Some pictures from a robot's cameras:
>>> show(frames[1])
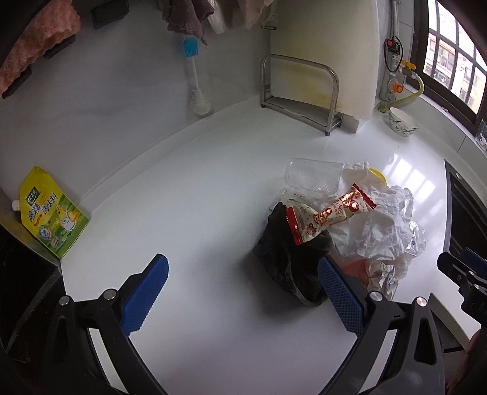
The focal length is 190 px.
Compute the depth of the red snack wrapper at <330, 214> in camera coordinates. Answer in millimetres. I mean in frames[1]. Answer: Approx. 180 mm
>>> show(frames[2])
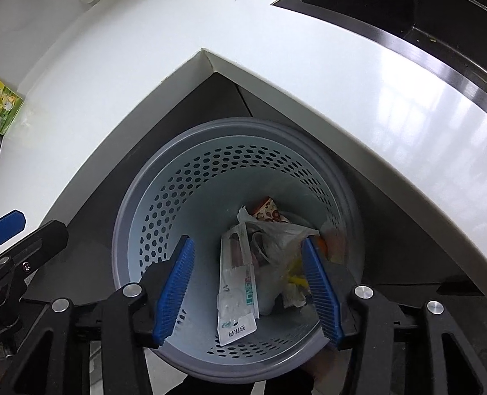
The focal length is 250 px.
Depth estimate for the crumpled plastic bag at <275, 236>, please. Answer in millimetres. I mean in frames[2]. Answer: Approx. 419 mm
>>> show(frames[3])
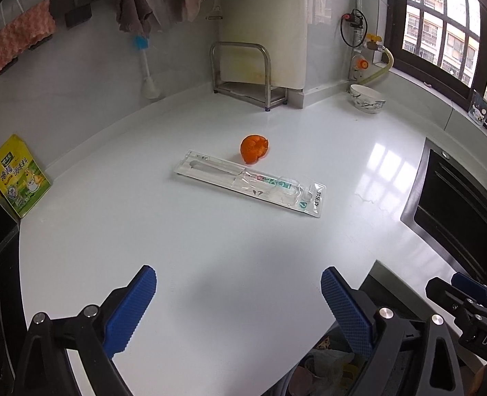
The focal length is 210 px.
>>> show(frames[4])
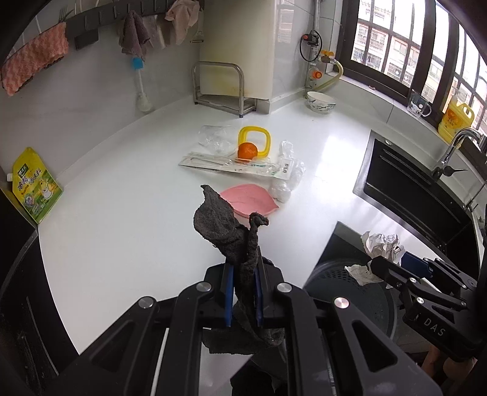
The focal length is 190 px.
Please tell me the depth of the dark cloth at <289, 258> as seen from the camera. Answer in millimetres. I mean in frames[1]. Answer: Approx. 203 mm
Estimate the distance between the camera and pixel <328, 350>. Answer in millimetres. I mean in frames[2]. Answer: Approx. 718 mm
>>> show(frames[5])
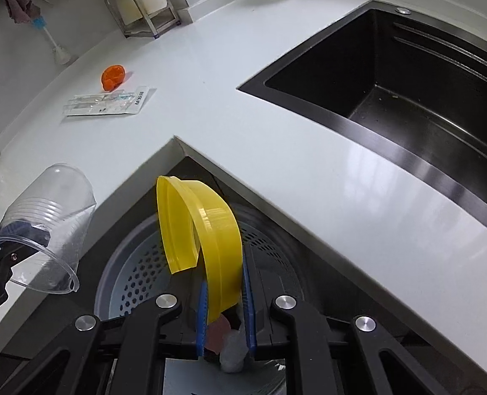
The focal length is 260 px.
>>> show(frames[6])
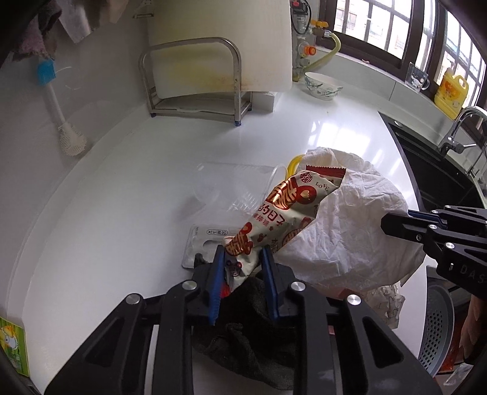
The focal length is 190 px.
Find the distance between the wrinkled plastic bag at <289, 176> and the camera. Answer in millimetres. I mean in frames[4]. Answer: Approx. 300 mm
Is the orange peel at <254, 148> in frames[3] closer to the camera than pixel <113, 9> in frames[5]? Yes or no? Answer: Yes
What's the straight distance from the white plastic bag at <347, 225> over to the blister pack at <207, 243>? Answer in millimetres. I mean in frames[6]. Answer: Approx. 138 mm
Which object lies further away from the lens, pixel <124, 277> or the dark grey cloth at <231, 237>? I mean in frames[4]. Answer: Pixel <124, 277>
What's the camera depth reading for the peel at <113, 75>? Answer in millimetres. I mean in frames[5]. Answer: Approx. 394 mm
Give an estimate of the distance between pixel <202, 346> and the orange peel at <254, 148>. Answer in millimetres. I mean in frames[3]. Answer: Approx. 287 mm
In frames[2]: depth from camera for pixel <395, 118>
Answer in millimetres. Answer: Approx. 134 mm
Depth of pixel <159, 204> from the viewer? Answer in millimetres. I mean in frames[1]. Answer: Approx. 308 mm
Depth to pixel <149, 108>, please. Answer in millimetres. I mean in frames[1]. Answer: Approx. 300 mm
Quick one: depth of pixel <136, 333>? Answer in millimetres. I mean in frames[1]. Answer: Approx. 179 mm
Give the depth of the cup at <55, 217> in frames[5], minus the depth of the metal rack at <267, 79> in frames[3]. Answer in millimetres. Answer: -292 mm
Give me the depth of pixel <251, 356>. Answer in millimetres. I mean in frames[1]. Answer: Approx. 165 mm
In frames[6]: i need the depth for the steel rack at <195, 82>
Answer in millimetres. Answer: Approx. 282 mm
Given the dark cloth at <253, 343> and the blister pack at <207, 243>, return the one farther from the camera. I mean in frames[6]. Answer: The blister pack
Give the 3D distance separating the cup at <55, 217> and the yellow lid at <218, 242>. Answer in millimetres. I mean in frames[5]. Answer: Approx. 115 mm
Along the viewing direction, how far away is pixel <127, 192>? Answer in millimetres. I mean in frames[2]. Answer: Approx. 279 mm
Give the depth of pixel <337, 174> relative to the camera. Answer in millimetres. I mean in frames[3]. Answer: Approx. 331 mm
